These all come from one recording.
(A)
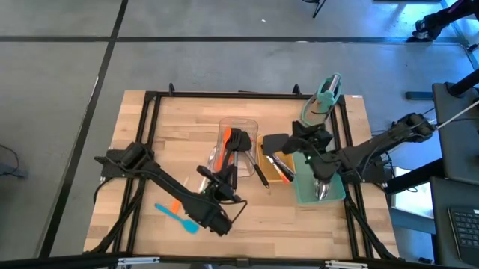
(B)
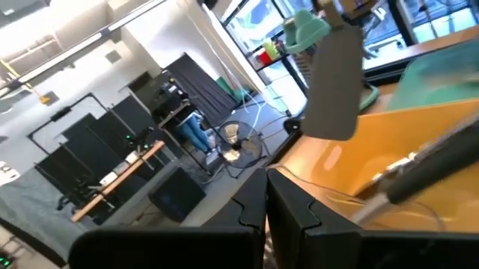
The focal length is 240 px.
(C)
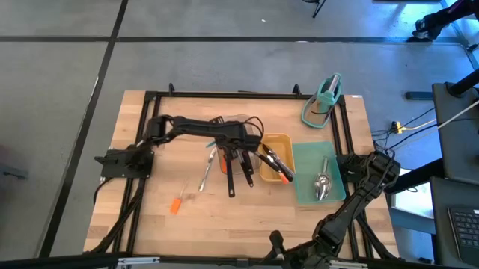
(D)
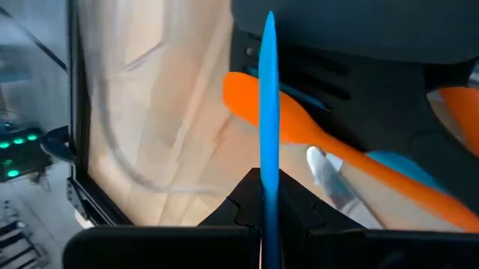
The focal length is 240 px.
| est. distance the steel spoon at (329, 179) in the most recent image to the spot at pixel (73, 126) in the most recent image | 0.34 metres |
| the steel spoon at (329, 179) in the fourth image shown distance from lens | 0.18 metres |
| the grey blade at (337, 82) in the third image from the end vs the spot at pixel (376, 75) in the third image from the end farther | the spot at pixel (376, 75) in the third image from the end |
